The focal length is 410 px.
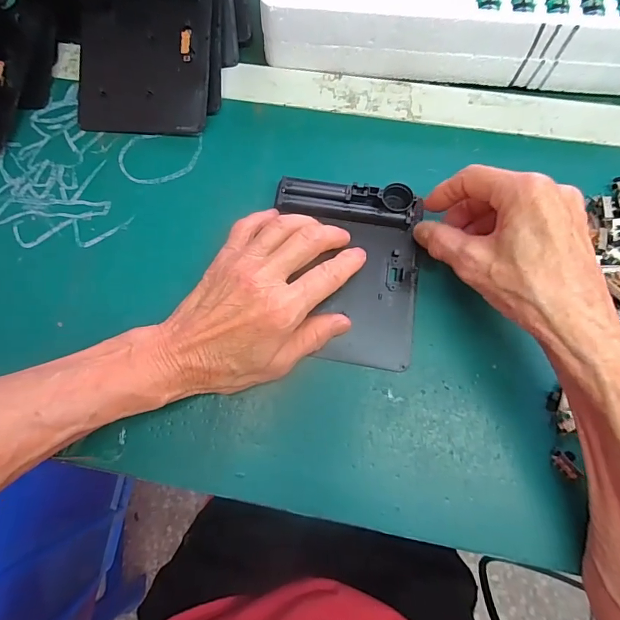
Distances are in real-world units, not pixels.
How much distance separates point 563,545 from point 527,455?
0.163ft

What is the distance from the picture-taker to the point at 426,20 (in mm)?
293

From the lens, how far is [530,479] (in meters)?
0.275

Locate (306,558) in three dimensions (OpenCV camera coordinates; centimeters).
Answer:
(-0.6, 21.4, 38.0)

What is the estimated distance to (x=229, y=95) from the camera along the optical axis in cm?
32.6

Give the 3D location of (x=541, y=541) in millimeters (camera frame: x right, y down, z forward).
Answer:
(133, 133, 268)

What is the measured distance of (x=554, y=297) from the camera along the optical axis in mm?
213

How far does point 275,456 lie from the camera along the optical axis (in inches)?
10.79

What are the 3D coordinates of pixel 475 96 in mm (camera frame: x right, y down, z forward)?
(135, -179, 339)

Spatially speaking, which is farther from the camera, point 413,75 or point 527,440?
point 413,75

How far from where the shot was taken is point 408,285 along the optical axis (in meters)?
0.298

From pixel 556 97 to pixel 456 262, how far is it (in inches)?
8.55

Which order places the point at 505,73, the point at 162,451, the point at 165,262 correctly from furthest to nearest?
the point at 505,73 > the point at 165,262 > the point at 162,451

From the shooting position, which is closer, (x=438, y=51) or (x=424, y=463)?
(x=424, y=463)

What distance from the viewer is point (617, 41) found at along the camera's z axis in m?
0.306

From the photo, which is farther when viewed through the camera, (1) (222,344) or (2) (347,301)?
(2) (347,301)

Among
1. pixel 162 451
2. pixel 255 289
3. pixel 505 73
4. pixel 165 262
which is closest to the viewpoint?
pixel 255 289

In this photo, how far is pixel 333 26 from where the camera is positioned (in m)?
0.303

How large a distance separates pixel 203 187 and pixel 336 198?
4.16 inches

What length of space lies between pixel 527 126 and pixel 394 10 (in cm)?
13.8

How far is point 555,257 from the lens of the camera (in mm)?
217

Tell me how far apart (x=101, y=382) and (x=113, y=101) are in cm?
23.5

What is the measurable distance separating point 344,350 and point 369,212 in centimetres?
10.0
